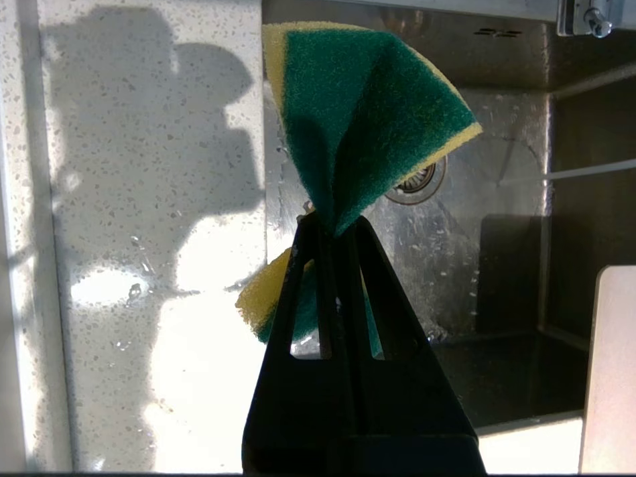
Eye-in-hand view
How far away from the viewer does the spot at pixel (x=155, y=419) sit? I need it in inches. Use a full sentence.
The camera sees the spot at pixel (x=155, y=419) at a depth of 12.9 in.
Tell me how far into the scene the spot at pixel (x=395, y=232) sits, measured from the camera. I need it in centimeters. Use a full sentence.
Seen from the camera, the spot at pixel (x=395, y=232) lies at a depth of 60.0 cm.
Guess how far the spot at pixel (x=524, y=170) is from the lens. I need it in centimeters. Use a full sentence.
From the viewpoint of this photo, the spot at pixel (x=524, y=170) is 65.0 cm away.
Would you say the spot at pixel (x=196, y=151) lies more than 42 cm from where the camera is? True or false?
False.
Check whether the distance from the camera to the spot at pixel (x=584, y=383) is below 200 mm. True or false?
False.
